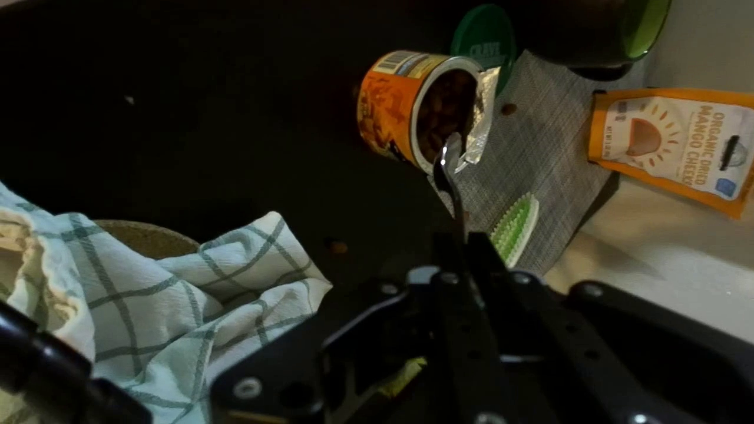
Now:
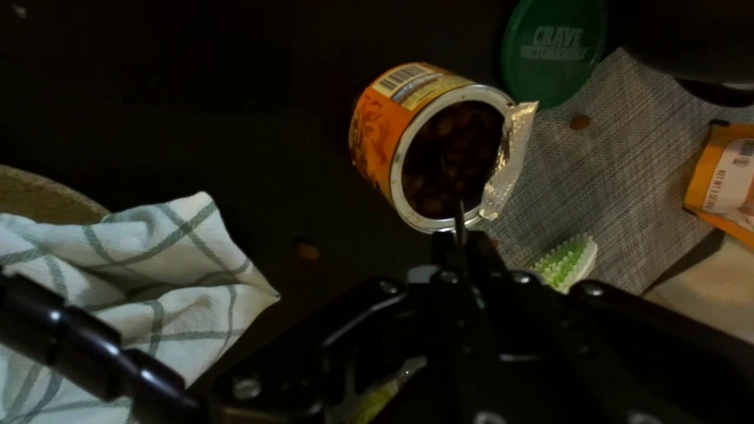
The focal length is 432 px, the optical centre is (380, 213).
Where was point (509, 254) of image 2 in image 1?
[477, 220]
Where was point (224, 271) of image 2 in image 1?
[295, 270]
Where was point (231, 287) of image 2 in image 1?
[303, 281]
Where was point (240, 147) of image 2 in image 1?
[284, 173]
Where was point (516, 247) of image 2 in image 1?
[481, 215]
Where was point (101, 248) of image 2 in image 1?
[217, 266]
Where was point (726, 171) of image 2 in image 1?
[611, 127]
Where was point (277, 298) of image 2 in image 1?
[331, 285]
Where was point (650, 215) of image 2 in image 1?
[567, 171]
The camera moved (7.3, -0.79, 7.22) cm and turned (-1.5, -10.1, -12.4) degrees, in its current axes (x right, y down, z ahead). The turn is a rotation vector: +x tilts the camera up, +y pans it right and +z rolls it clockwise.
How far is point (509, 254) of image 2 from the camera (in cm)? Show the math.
Match in image 1: (477, 220)
Lens distortion: small
With the camera's turn undone = (477, 220) rotated by (1.5, 10.1, 12.4) degrees = (558, 239)
Parallax in x = 558 − 509 = 49 px
Pixels from centre = 558 − 380 = 178 px
Depth = (focal length × move right − pixels from centre × move ahead) ÷ parallax = (432 × 7.3 − 178 × 7.22) ÷ 49 = (3153.6 − 1285.16) ÷ 49 = 1868.44 ÷ 49 = 38.1 cm
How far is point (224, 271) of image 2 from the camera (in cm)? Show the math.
Match in image 1: (295, 270)
Lens distortion: small
With the camera's turn undone = (295, 270) rotated by (1.5, 10.1, 12.4) degrees = (363, 247)
Parallax in x = 363 − 224 = 139 px
Pixels from centre = 363 − 380 = -17 px
Depth = (focal length × move right − pixels from centre × move ahead) ÷ parallax = (432 × 7.3 − (-17) × 7.22) ÷ 139 = (3153.6 − (-122.74)) ÷ 139 = 3276.34 ÷ 139 = 23.6 cm
